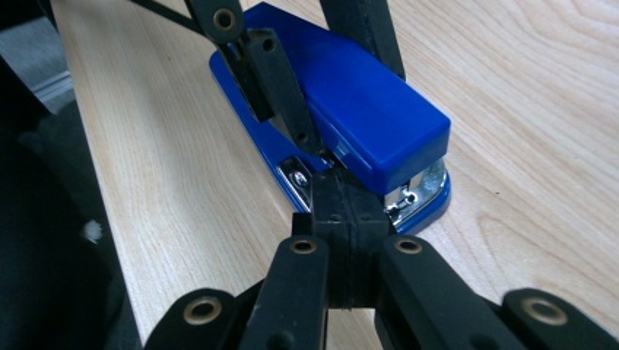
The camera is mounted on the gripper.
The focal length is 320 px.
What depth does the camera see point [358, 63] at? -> Relative to the camera, point [358, 63] sits at a depth of 91 millimeters.
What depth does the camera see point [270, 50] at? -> Relative to the camera, point [270, 50] sits at a depth of 80 millimeters.
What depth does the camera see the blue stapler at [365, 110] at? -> Relative to the camera, the blue stapler at [365, 110] sits at a depth of 82 millimeters.
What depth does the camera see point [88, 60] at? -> Relative to the camera, point [88, 60] sits at a depth of 198 millimeters.
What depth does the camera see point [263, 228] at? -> Relative to the camera, point [263, 228] sits at a depth of 131 millimeters.
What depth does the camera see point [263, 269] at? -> Relative to the camera, point [263, 269] sits at a depth of 123 millimeters.
